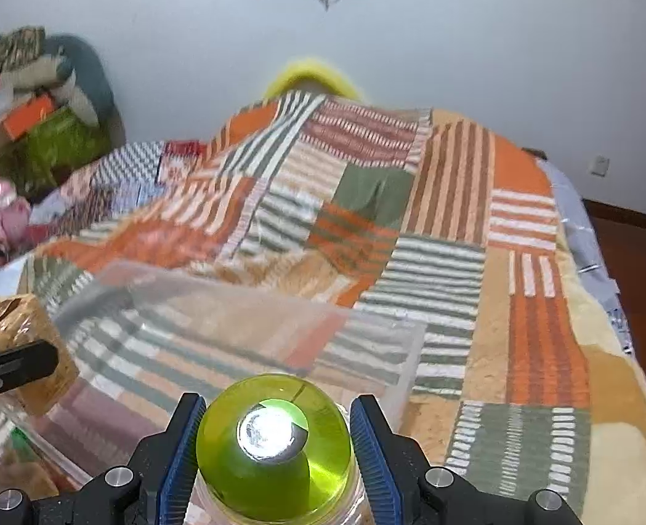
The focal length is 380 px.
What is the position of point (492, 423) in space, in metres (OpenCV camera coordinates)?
(0.117, 0.103, 0.222)

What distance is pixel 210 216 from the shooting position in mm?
497

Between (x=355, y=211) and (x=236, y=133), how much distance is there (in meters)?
0.34

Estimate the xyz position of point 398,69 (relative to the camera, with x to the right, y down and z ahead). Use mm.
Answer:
(299, -735, 1294)

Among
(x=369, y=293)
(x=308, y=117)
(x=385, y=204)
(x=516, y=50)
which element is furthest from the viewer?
(x=516, y=50)

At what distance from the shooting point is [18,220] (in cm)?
82.1

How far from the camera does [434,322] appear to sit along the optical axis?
1.146ft

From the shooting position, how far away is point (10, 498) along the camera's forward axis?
4.9cm

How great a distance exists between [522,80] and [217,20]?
1.18 metres

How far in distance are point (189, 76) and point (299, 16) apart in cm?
52.3

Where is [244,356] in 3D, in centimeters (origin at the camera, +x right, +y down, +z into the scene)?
(-6.2, 7.5, 29.3)

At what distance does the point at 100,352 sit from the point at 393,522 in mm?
312

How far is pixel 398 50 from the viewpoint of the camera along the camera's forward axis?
1.25 m

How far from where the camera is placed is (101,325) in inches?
12.27

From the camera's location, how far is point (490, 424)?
0.22 meters

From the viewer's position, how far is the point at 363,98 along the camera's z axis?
1.40 meters

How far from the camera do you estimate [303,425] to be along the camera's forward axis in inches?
3.64

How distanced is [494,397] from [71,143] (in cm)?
170.5

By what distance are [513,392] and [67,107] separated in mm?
1781

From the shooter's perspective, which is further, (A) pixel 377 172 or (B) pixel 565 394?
(A) pixel 377 172

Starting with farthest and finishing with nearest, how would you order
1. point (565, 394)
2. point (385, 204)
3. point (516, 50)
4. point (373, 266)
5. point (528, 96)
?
1. point (528, 96)
2. point (516, 50)
3. point (385, 204)
4. point (373, 266)
5. point (565, 394)

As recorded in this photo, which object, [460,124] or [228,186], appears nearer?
[228,186]

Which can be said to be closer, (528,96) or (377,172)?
(377,172)
